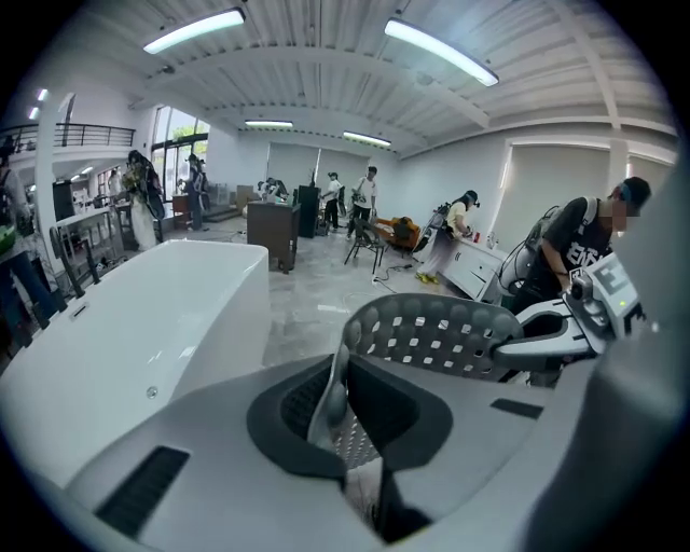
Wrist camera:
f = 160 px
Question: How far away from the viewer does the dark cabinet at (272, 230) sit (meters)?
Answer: Around 1.57 m.

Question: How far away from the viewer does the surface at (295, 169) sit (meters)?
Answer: Around 4.27 m.

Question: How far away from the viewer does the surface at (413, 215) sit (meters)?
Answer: Around 3.92 m.

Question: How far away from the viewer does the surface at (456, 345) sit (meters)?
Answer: Around 0.15 m.

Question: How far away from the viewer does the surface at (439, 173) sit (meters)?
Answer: Around 2.97 m.

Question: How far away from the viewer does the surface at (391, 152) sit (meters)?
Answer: Around 4.24 m.

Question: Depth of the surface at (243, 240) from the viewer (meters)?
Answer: Around 2.62 m.

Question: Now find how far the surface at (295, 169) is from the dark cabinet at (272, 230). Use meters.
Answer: Around 3.92 m.

